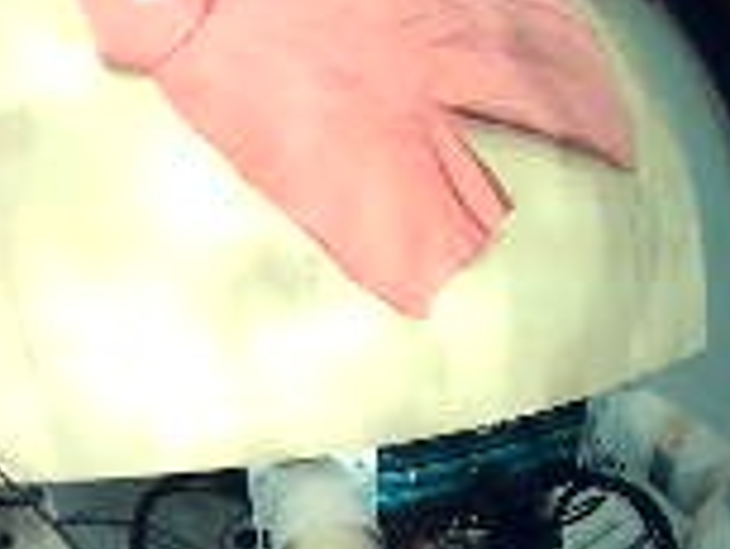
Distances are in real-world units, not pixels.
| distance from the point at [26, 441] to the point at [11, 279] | 0.171m |
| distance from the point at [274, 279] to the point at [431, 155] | 0.167m |
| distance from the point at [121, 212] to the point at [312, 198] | 0.153m |
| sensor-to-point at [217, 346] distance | 0.274m |
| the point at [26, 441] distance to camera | 0.205m |
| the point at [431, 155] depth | 0.323m |
